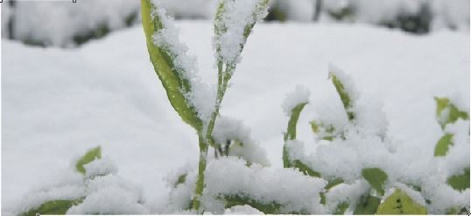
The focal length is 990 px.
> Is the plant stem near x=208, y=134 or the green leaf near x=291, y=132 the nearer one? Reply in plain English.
In the depth comparison of the plant stem near x=208, y=134 and the green leaf near x=291, y=132, the closer one is the plant stem.
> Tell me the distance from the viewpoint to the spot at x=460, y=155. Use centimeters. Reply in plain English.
The distance from the camera to the spot at x=460, y=155 is 43.6 centimeters.
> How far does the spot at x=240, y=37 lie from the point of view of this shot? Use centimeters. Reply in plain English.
The z-distance from the camera to the spot at x=240, y=37 is 32.5 centimeters.
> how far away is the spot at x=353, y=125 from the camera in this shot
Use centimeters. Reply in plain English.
The camera sees the spot at x=353, y=125 at a depth of 42.6 centimeters.
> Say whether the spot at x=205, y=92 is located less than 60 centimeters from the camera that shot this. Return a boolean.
true
